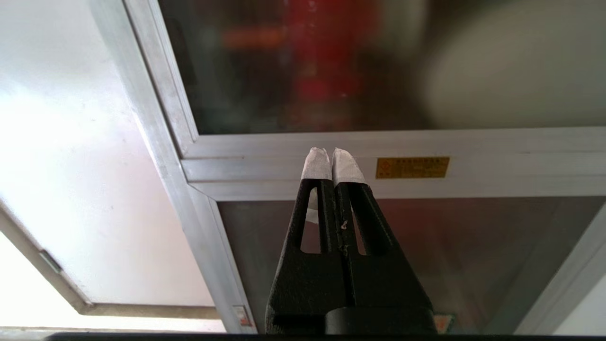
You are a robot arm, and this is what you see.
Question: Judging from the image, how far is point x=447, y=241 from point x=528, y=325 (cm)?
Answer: Roughly 32.2 cm.

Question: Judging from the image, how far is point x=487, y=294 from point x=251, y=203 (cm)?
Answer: Roughly 46.9 cm.

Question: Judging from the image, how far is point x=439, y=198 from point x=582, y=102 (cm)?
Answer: Roughly 18.8 cm.

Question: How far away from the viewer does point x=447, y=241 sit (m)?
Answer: Somewhere near 0.480 m.

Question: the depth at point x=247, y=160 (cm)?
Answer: Approximately 40.8 cm.

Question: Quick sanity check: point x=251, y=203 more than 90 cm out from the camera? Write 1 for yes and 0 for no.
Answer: 0

